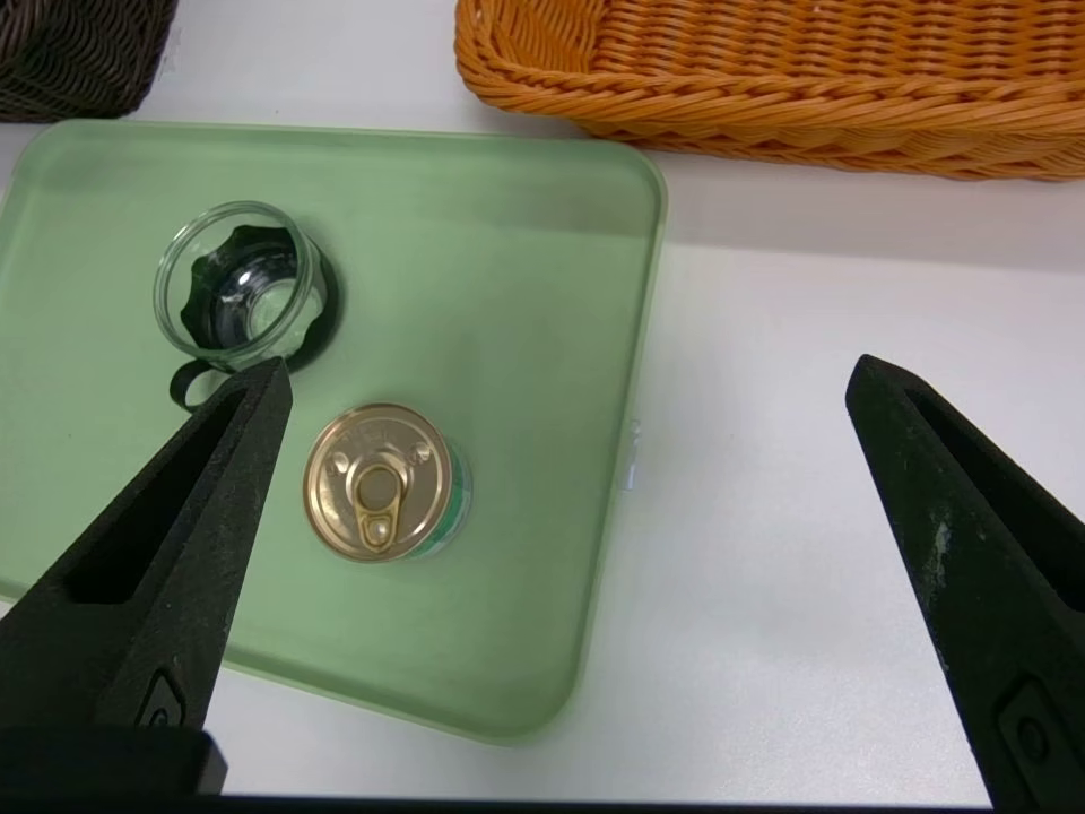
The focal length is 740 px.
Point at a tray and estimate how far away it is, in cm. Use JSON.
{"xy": [484, 233], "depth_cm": 35.9}
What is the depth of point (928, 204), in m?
0.31
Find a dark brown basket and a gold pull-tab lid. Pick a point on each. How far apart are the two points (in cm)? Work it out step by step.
Dark brown basket: at (58, 63), depth ≈ 37.1 cm
Gold pull-tab lid: at (379, 487), depth ≈ 30.2 cm
Gap in the image plane ≈ 27.3 cm
Depth gap = 37.1 - 30.2 = 6.9 cm
Total distance = √(gap in the image plane² + depth gap²) = √(27.3² + 6.9²) = 28.2 cm
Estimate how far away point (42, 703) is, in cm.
6.1
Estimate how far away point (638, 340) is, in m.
0.32
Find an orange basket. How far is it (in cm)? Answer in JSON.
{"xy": [962, 88], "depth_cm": 23.4}
